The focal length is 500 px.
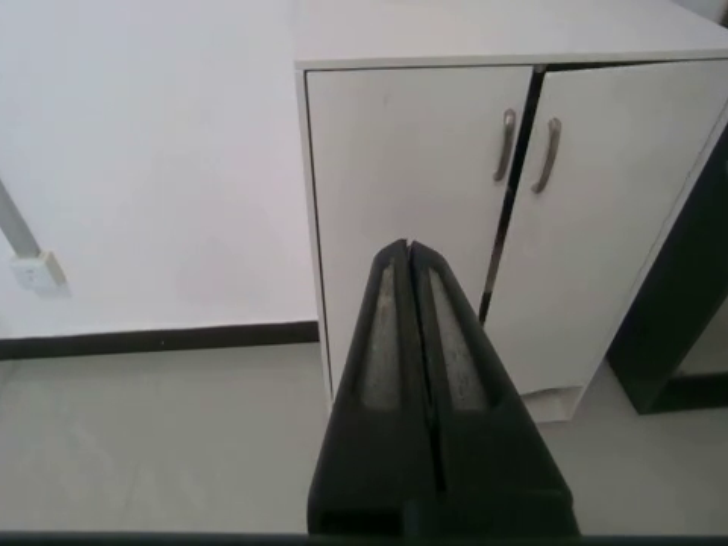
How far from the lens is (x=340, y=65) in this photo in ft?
1.617

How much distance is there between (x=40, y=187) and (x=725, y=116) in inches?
40.94

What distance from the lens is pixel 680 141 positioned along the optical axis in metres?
0.602

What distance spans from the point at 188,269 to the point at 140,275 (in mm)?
101

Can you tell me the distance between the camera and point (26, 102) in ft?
2.542

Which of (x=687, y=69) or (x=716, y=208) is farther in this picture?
(x=716, y=208)

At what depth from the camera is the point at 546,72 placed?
21.05 inches

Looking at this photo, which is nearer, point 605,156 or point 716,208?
point 605,156

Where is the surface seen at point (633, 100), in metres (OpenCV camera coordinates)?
(0.306, -0.196, 0.560)

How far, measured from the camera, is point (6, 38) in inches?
28.18

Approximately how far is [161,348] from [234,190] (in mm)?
481

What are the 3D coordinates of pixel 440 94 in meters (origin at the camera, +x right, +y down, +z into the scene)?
(0.081, -0.190, 0.529)

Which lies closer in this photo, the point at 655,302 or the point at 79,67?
the point at 79,67

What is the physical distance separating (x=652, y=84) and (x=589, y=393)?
0.750m

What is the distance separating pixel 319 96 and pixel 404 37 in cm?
12.4

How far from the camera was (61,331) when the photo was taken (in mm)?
1117

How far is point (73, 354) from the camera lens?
3.778 ft

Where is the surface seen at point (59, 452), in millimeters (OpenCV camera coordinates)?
(-619, 366, 1001)

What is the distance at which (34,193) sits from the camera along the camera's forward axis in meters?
0.879

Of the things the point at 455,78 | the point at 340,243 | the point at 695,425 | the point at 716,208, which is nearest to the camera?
the point at 455,78

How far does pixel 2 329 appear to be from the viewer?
3.607 ft

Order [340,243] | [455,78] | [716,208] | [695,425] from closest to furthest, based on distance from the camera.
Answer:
[455,78] → [340,243] → [716,208] → [695,425]

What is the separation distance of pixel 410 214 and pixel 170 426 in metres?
0.734
